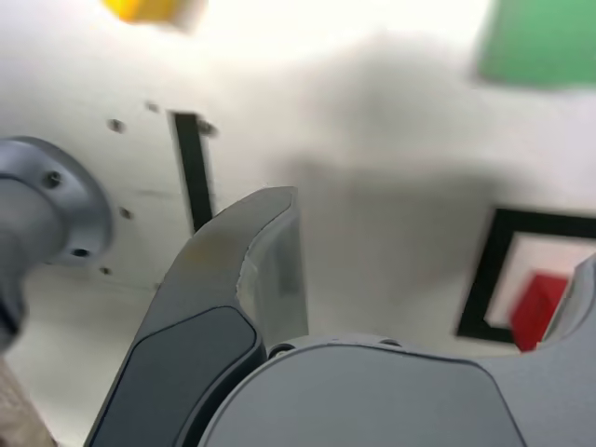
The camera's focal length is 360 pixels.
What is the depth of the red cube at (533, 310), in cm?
21.9
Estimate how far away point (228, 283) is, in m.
0.082
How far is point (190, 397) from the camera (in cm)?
6.1
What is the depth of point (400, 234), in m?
0.225
